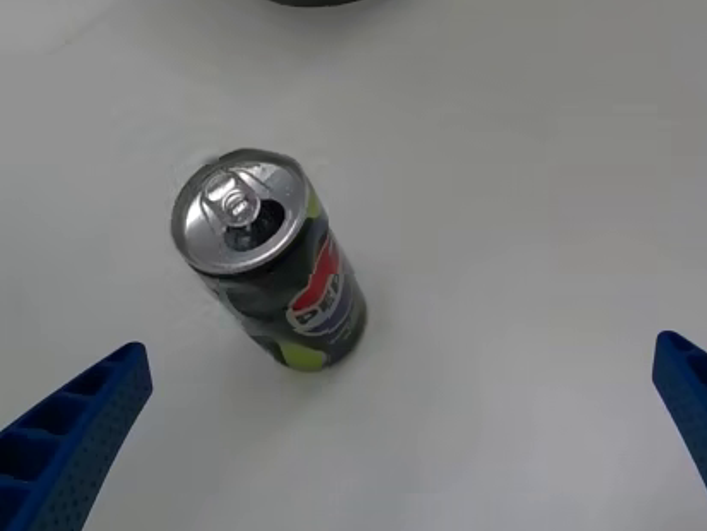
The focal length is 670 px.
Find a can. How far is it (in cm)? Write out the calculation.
Pixel: (276, 259)
Edge pixels: (213, 293), (332, 233)
Size in the image = √((332 - 213)² + (293 - 233)²) = 133 px
Real size ≈ 4.9 cm
Depth = focal length · real size / size in the image = 670 · 4.9 / 133 = 24.7 cm
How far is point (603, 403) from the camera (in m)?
0.282
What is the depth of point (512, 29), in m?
0.416
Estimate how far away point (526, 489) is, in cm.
26.8
